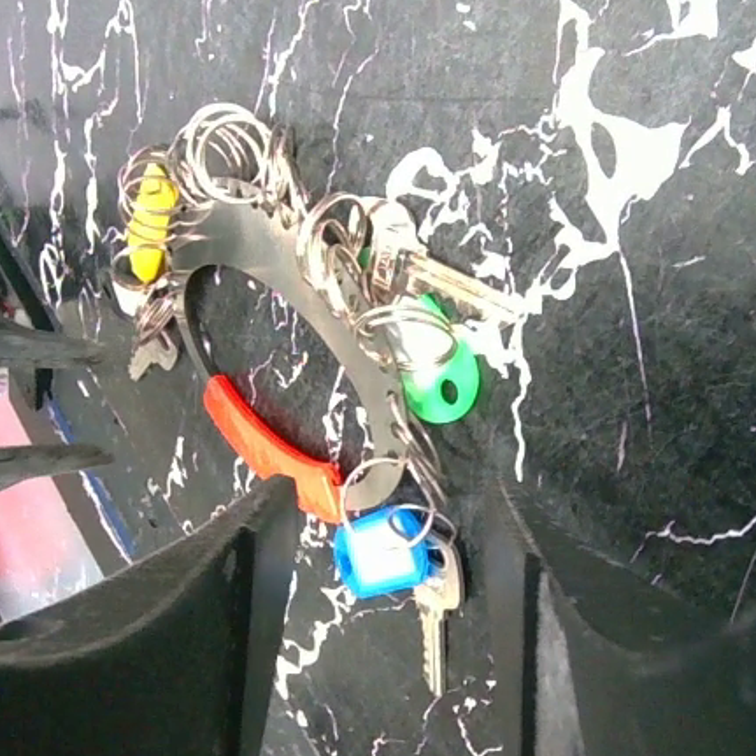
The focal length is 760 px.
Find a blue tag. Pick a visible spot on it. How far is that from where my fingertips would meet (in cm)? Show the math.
Where the fingertips would meet: pixel (385, 491), depth ≈ 14.9 cm
Blue tag: pixel (379, 567), depth ≈ 20.7 cm
Forward = object depth - fingertip depth = 20.7 - 14.9 = 5.8 cm
Right of the fingertips ≈ -0.5 cm
Down from the fingertips ≈ 2.8 cm
Total distance = √(forward² + right² + down²) = √(5.8² + (-0.5)² + 2.8²) = 6.5 cm
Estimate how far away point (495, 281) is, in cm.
16.0
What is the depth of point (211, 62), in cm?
21.9
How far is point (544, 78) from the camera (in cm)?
13.9
